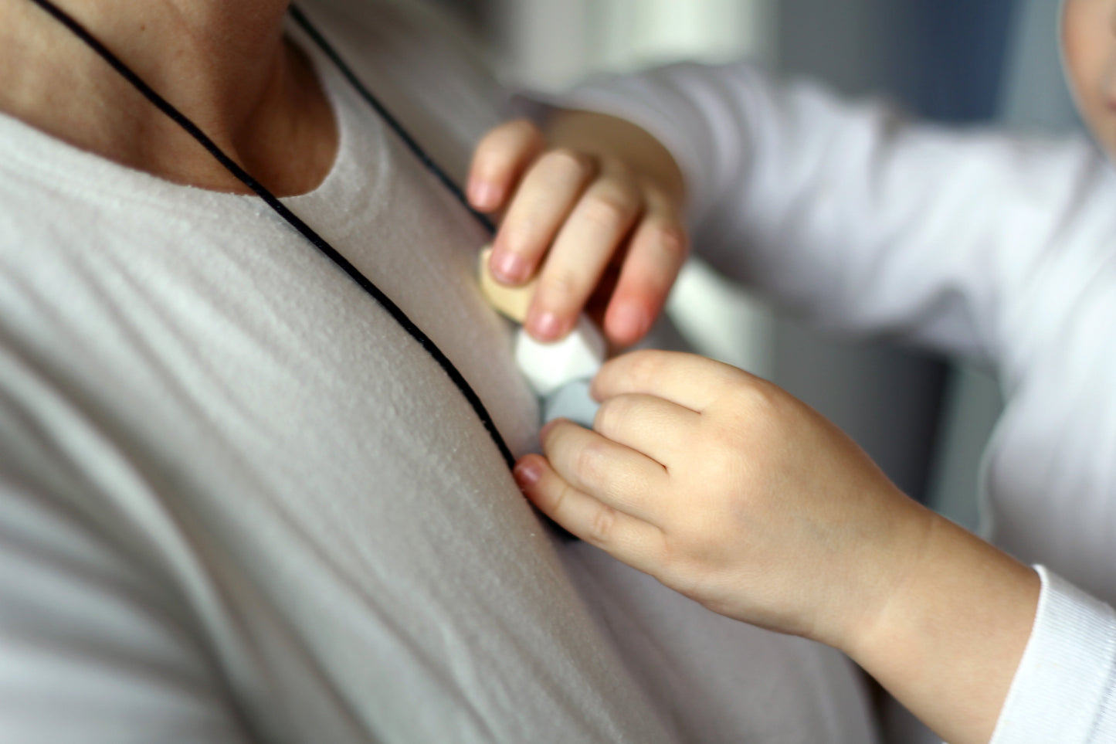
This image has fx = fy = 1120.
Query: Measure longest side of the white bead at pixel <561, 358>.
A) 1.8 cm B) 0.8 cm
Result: A
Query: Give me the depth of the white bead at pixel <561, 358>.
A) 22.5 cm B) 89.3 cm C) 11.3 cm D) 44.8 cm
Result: A
